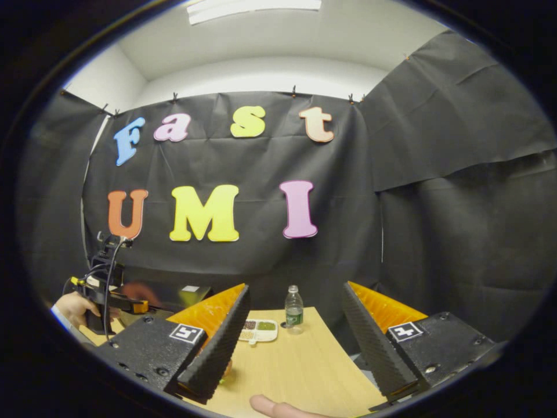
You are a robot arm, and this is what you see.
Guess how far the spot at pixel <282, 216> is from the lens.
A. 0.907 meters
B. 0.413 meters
A
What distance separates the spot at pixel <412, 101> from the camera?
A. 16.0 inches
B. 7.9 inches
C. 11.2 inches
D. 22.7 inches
D
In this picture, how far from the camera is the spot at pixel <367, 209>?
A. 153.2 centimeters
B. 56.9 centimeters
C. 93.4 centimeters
C
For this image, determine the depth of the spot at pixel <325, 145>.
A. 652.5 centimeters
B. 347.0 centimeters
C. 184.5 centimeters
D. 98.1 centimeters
D
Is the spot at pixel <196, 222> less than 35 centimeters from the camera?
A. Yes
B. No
B
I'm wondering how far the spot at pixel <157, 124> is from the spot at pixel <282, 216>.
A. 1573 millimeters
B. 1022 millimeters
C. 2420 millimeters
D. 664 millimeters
B
